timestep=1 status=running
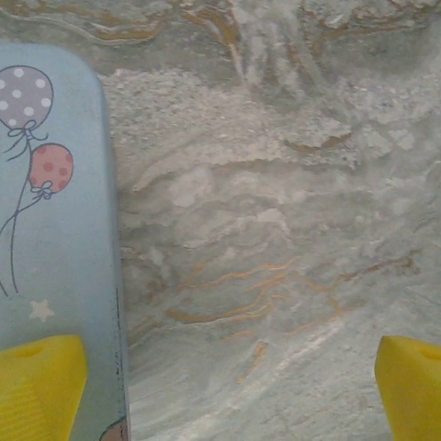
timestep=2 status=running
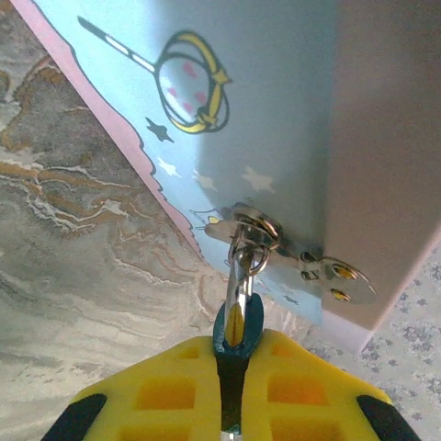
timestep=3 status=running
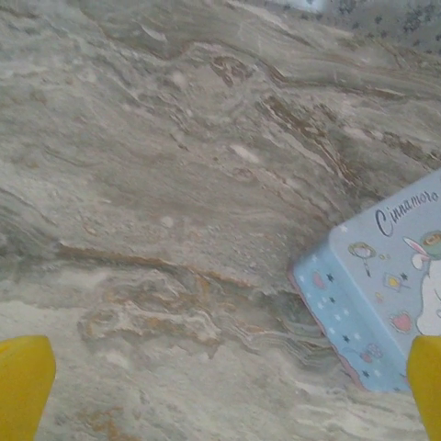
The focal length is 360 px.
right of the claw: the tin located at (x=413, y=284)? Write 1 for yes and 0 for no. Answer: 1
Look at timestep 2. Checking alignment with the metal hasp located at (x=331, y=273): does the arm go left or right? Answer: The answer is right.
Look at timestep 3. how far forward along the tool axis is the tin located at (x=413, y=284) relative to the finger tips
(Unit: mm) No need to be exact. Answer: 146 mm.
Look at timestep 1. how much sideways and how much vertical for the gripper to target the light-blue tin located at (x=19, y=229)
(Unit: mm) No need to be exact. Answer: Approximately 62 mm left and 22 mm up.
